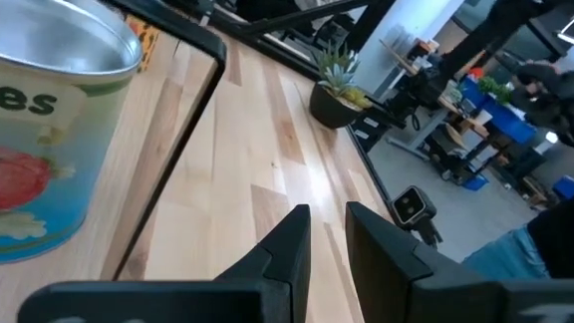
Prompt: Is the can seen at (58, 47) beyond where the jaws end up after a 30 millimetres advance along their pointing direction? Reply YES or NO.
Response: NO

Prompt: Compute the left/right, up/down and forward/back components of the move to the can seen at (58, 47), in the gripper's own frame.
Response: left by 91 millimetres, up by 55 millimetres and forward by 18 millimetres

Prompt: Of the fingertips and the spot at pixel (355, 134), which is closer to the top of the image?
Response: the spot at pixel (355, 134)

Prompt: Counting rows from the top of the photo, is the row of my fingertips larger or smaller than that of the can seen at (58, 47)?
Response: larger

